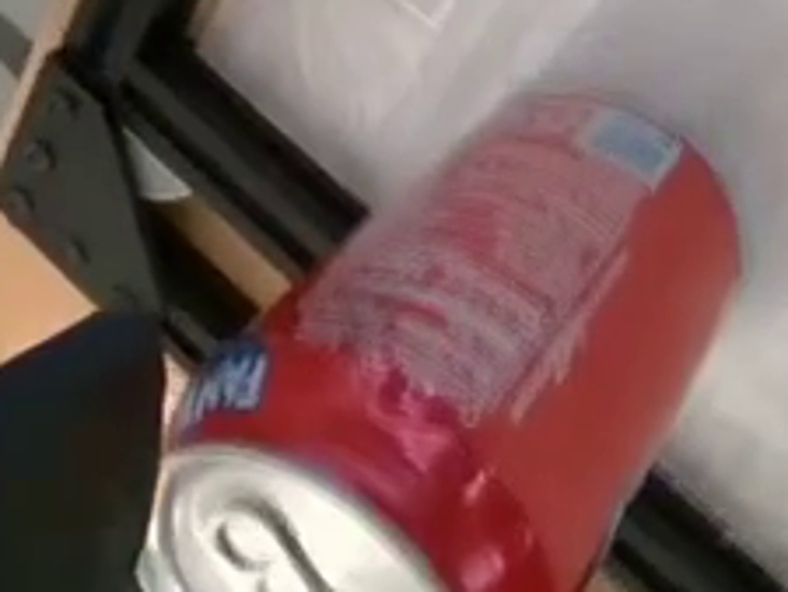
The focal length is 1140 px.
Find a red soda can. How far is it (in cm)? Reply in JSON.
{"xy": [471, 418], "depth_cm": 15.4}
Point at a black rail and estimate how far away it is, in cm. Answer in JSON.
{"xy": [271, 159], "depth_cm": 27.4}
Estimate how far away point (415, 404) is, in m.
0.153
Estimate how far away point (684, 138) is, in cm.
23.0
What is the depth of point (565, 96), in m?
0.234
